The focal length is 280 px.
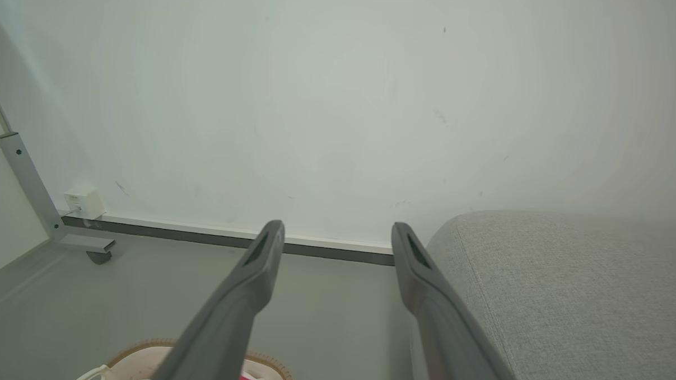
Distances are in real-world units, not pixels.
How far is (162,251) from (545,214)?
98.8 cm

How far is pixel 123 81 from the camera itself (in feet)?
2.243

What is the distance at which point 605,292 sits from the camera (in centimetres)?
24.7

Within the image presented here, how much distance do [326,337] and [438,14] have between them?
0.704 m

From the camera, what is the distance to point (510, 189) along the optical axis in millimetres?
647

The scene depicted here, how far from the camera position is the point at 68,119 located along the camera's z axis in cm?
75.7

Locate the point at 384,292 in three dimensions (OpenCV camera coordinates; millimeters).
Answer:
(121, 275, 709)

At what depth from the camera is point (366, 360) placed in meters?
0.541

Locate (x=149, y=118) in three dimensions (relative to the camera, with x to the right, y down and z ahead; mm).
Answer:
(-496, -186, 717)

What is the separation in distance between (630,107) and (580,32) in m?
0.193

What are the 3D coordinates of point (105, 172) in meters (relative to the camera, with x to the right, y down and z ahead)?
(-0.714, -0.054, 0.818)

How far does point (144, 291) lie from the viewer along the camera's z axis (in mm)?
696

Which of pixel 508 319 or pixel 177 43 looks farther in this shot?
pixel 177 43

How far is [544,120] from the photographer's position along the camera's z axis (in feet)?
1.873

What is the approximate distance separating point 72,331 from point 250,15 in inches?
32.11

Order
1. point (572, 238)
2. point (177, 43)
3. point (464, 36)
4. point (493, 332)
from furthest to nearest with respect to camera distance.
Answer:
1. point (177, 43)
2. point (464, 36)
3. point (572, 238)
4. point (493, 332)

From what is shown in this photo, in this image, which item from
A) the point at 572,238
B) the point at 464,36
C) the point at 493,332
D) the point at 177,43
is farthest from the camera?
the point at 177,43

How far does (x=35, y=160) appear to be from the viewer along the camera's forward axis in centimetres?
83.9

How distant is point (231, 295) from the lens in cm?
7.3

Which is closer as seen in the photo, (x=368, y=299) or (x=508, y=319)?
(x=508, y=319)

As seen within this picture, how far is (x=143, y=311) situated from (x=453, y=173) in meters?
0.830

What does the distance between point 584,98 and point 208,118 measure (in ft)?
2.752

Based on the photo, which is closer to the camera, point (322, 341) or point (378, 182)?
point (322, 341)
